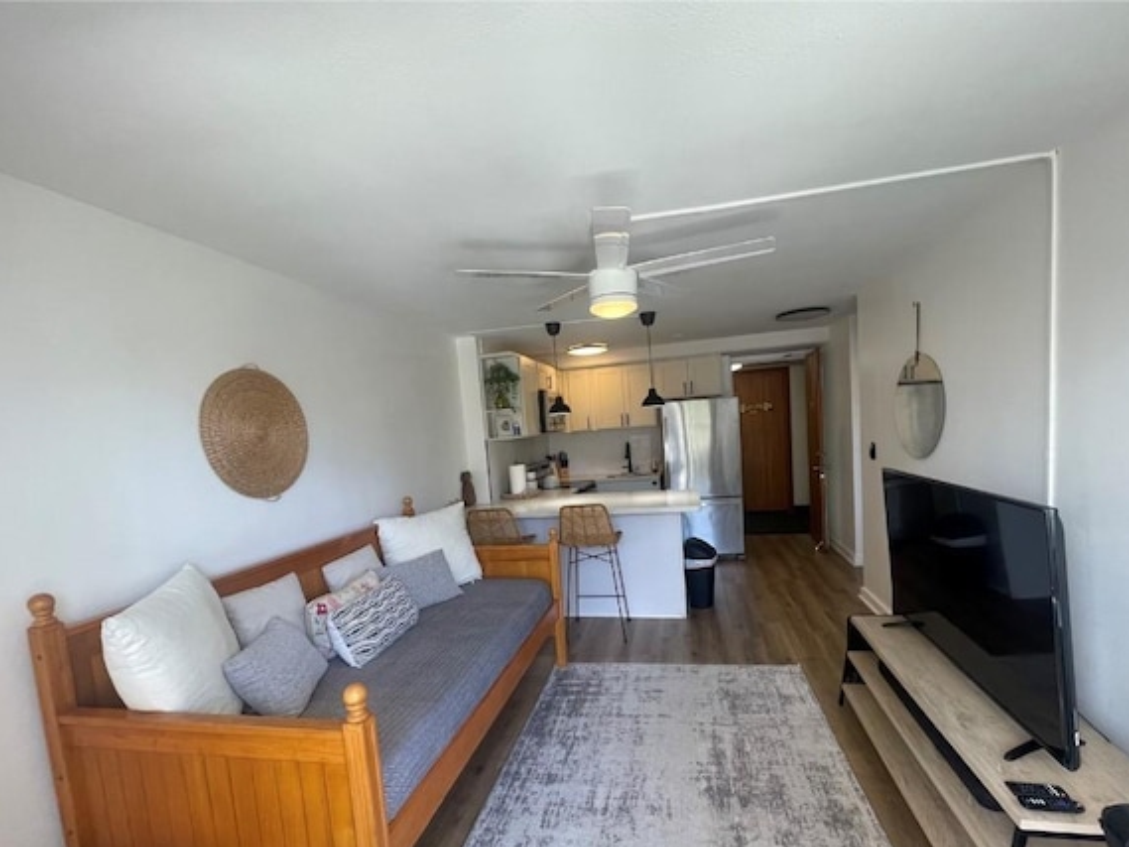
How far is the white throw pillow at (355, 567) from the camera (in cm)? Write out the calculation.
Edges: (324, 580), (377, 554)
Real span parallel to the image plane ≈ 31.1 cm
Span in pixels = √((377 - 324)² + (580 - 554)²) = 59 px
Focal length ≈ 530 px
Distance = focal length · real span / span in pixels = 530 · 31.1 / 59 = 279.4 cm
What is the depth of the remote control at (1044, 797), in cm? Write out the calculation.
Edges: (1005, 782), (1083, 811)
Real span parallel to the image plane ≈ 21.3 cm
Span in pixels = √((1083 - 1005)² + (811 - 782)²) = 83 px
Distance = focal length · real span / span in pixels = 530 · 21.3 / 83 = 136.0 cm
